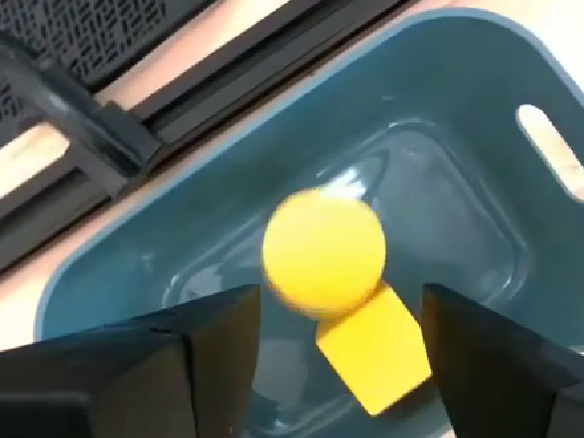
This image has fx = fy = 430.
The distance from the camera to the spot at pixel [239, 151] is 12 centimeters.
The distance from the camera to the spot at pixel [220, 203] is 15 centimeters.
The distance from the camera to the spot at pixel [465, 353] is 8 centimeters.
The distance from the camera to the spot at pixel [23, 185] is 16 centimeters.
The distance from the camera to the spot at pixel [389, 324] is 13 centimeters.
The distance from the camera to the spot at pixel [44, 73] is 15 centimeters.
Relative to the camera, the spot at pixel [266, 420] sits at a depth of 16 centimeters.
